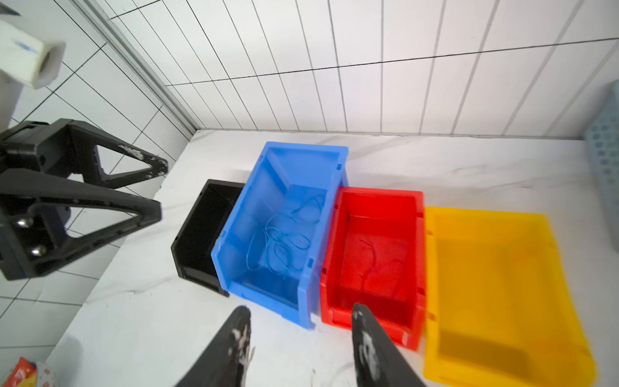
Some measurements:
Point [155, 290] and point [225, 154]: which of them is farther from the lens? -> The farther one is point [225, 154].
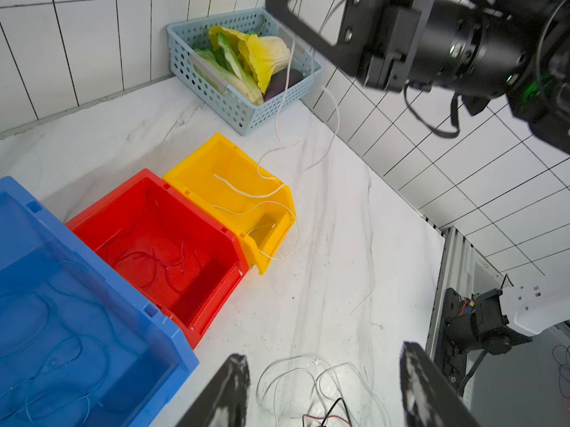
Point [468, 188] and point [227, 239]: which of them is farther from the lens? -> The farther one is point [468, 188].
